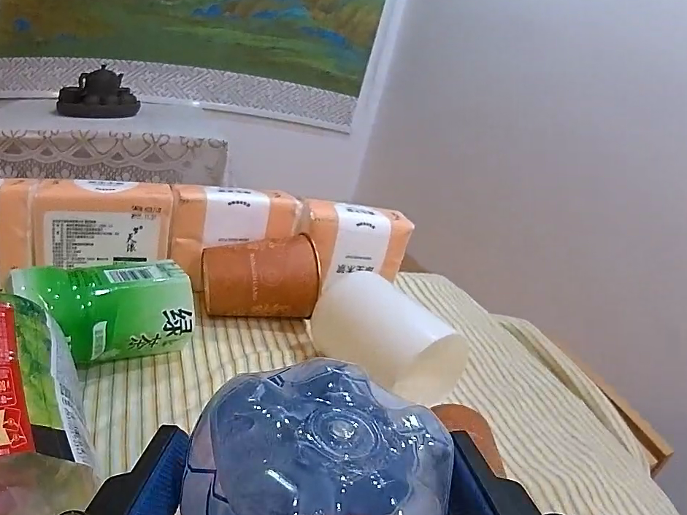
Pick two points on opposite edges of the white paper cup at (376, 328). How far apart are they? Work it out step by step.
Physical size ≈ 11.2 cm
Edge pixels: (320, 298), (460, 374)
Size in the image = √((460 - 320)² + (374 - 298)²) = 159 px
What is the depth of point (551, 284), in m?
1.019
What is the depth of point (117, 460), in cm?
21.4
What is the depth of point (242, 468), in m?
0.083
